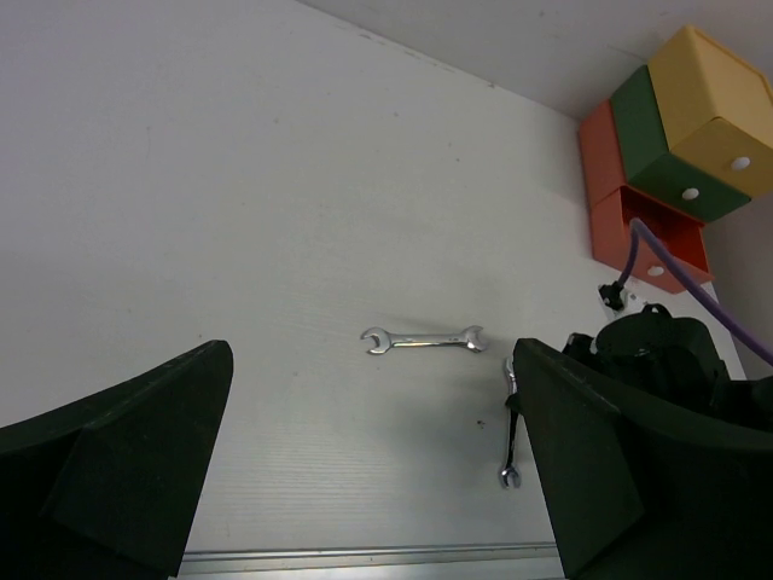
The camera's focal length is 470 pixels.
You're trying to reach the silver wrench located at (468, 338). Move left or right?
Right.
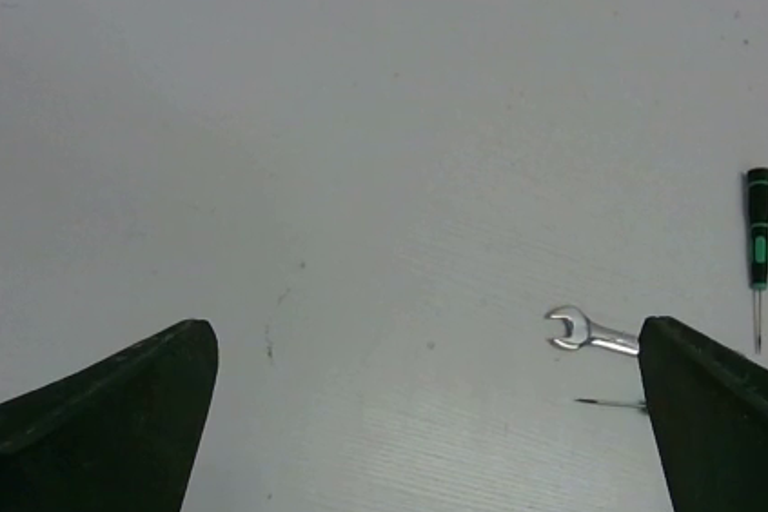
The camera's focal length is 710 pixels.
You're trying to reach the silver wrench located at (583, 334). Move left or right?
Right.
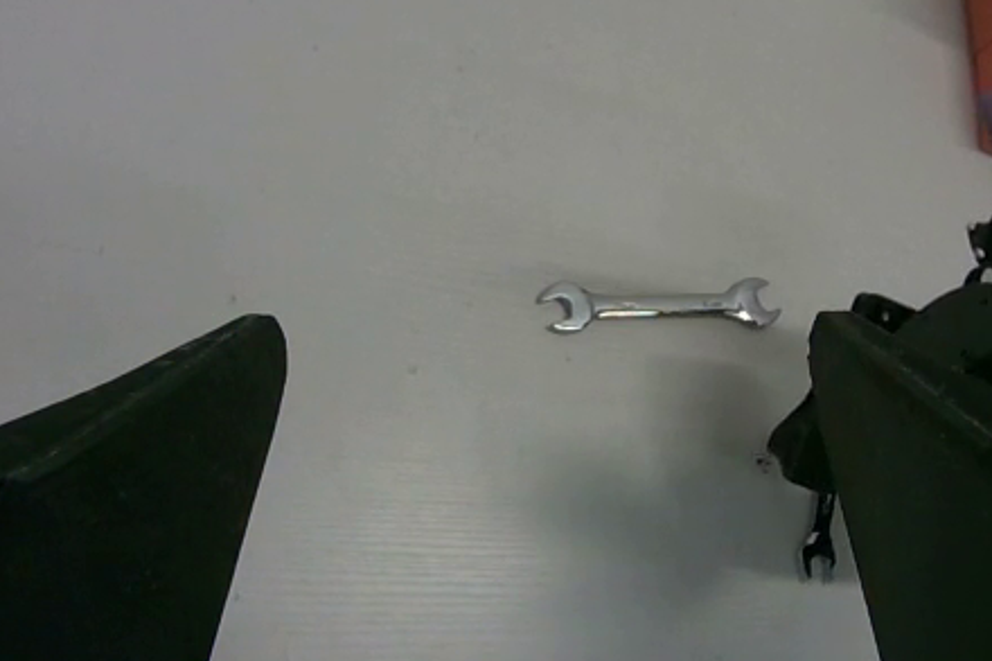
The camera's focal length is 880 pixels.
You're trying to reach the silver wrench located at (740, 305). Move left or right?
Right.
